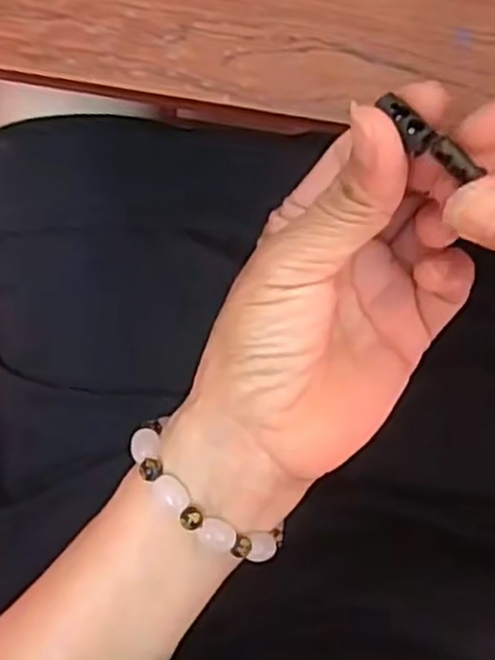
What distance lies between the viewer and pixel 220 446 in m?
0.245

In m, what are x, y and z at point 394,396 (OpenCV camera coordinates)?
(0.053, 0.024, 0.267)

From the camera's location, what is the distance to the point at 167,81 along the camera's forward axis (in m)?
0.291

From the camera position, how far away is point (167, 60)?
289 mm

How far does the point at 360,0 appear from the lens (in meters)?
0.291

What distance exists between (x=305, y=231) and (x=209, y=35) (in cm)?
11.1

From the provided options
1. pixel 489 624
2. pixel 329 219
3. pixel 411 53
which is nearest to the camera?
pixel 329 219

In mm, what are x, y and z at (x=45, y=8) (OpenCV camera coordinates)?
(-75, -119, 286)

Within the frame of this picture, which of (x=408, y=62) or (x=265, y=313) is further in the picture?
(x=408, y=62)

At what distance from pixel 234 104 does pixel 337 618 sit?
0.747 feet

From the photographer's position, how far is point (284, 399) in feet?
0.765

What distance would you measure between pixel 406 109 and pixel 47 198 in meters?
0.218

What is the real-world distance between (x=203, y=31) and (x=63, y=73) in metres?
0.055

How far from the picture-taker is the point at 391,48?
293mm

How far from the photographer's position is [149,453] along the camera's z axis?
0.255 meters

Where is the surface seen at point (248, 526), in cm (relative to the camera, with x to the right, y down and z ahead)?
(0.0, 6.9, 25.7)

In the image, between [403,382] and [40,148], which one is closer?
[403,382]

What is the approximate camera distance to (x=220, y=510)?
9.89 inches

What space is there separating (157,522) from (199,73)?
169 millimetres

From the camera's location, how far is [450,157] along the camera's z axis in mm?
204

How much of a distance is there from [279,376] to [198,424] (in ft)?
0.117

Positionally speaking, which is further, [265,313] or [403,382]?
[403,382]

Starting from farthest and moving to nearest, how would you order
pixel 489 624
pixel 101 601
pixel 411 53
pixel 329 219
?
pixel 489 624, pixel 411 53, pixel 101 601, pixel 329 219
